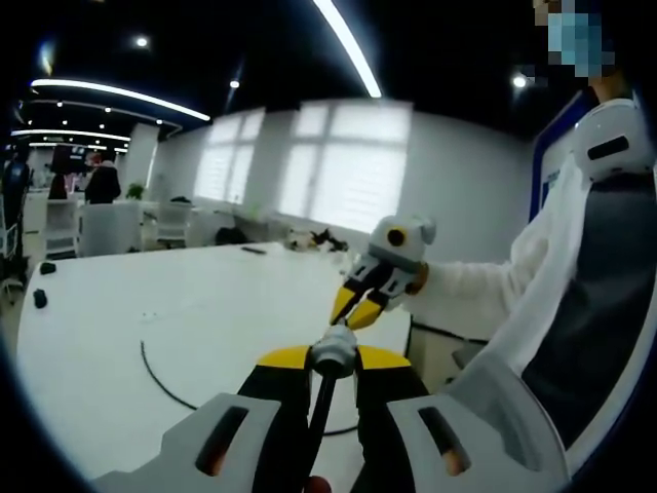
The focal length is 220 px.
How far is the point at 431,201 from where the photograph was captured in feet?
7.311

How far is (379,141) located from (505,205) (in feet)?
5.650

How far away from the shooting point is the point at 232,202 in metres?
3.251

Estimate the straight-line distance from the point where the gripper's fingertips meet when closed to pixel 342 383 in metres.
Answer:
0.373

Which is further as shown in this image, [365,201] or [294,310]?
[365,201]

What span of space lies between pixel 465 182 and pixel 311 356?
261.7 cm

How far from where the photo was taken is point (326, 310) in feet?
2.532

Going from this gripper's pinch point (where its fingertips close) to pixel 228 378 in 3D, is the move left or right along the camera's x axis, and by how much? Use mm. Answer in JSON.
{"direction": "left", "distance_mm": 206}

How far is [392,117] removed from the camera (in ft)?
7.486

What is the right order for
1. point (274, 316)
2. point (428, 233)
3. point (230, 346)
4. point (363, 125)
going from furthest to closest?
point (363, 125)
point (274, 316)
point (230, 346)
point (428, 233)

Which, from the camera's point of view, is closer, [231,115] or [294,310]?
[294,310]

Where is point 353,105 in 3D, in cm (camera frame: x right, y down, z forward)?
(29.8, -191.5, 244.0)

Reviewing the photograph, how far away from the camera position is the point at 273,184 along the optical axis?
2.939m

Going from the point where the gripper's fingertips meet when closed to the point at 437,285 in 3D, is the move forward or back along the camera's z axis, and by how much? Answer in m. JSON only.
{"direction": "forward", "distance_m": 0.205}

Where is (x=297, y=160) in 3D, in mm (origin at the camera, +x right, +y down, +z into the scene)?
(-468, -1204, 2785)

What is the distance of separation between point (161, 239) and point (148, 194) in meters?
4.056

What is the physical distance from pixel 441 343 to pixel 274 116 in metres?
3.914

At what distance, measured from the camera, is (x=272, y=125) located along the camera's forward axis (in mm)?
2900

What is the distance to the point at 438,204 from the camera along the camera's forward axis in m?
2.201

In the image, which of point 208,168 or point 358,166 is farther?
point 208,168

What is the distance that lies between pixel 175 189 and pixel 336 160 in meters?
3.840

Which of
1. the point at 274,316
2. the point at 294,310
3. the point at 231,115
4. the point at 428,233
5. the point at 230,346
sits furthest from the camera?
the point at 231,115

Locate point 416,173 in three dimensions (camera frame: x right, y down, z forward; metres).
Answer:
(0.976, -0.869, 2.259)

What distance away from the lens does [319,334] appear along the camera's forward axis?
60.0 cm

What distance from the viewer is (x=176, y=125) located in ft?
11.545

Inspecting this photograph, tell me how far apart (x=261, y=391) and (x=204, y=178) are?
4401 millimetres

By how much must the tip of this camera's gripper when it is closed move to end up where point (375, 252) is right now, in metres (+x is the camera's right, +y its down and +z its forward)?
(0.059, -0.054, 0.189)
